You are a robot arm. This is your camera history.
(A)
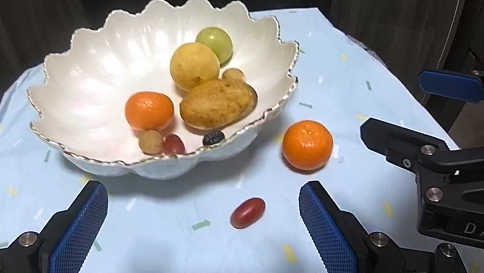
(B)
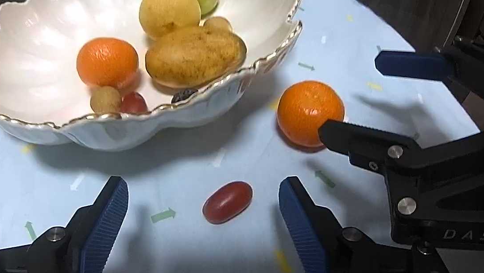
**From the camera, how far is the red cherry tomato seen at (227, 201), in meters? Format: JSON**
{"result_m": 0.140}

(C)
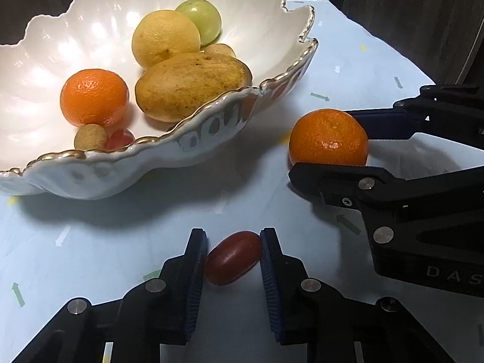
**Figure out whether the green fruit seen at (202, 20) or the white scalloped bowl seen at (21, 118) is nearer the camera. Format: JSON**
{"result": "white scalloped bowl"}

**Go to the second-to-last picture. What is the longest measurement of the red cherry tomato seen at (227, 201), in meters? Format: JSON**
{"result_m": 0.031}

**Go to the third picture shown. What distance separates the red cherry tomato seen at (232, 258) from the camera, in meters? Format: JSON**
{"result_m": 0.108}

